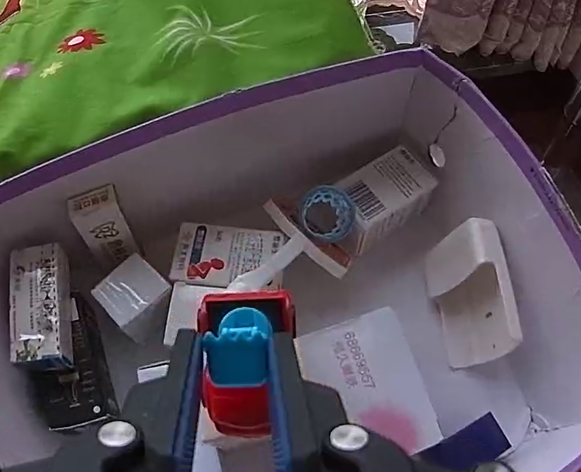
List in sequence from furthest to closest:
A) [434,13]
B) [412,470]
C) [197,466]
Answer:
[434,13] > [197,466] > [412,470]

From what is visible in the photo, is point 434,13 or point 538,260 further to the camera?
point 434,13

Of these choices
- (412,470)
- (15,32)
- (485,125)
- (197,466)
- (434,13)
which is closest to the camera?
(412,470)

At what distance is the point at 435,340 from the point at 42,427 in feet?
0.83

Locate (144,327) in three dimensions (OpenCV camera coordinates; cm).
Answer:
(-8.6, 5.5, 27.2)

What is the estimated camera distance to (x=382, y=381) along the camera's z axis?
25.8cm

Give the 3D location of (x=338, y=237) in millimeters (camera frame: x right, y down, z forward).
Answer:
(29, 1, 286)

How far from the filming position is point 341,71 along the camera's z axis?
263mm

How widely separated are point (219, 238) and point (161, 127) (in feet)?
0.27

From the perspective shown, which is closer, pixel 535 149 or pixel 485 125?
pixel 485 125

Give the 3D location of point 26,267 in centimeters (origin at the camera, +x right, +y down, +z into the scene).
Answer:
(-15.5, 2.0, 25.2)

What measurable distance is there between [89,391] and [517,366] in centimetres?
26.9

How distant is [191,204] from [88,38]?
0.14 metres

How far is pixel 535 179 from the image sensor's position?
0.23 m

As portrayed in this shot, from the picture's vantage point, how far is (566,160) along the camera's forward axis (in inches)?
28.92

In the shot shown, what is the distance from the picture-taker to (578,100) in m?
0.62

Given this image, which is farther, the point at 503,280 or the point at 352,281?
the point at 352,281

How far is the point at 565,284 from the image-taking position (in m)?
0.23

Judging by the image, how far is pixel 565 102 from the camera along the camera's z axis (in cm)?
104.4

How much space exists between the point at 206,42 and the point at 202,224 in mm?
114

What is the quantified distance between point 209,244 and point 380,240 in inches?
4.68

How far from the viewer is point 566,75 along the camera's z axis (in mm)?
1050

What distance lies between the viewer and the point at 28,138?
0.24 m
